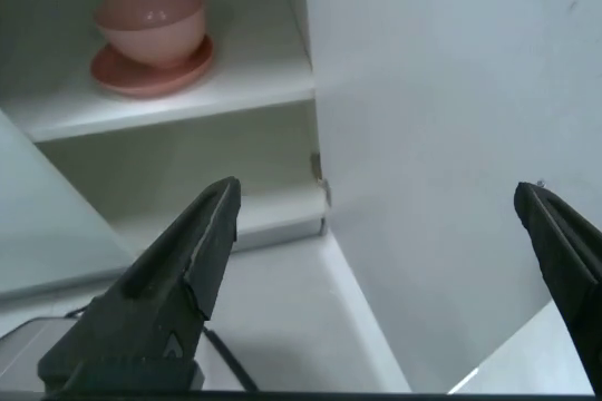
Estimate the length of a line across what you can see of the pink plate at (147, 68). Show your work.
Physical size ≈ 15.8 cm
Opposite edges: (92, 74), (210, 63)
Size in pixels = √((210 − 92)² + (74 − 63)²) = 119 px
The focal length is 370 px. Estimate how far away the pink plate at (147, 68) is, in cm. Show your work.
Depth = focal length × physical size ÷ size in pixels = 370 × 15.8 ÷ 119 = 49.1 cm
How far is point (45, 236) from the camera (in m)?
0.58
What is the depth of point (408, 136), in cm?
31.6
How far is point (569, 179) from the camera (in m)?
0.17
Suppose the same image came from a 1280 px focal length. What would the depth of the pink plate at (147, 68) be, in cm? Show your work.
Depth = focal length × physical size ÷ size in pixels = 1280 × 15.8 ÷ 119 = 169.9 cm
